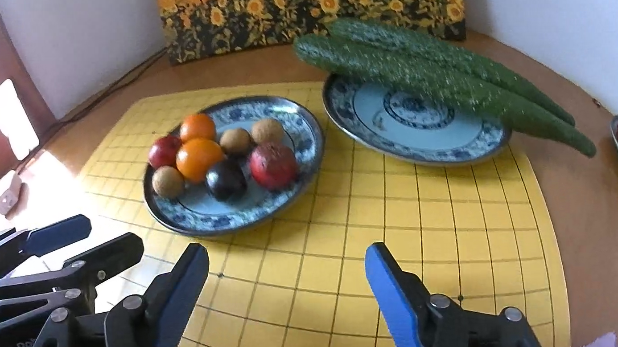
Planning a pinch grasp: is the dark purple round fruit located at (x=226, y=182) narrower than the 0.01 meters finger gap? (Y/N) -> N
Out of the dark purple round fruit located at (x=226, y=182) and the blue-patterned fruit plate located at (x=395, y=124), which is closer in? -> dark purple round fruit
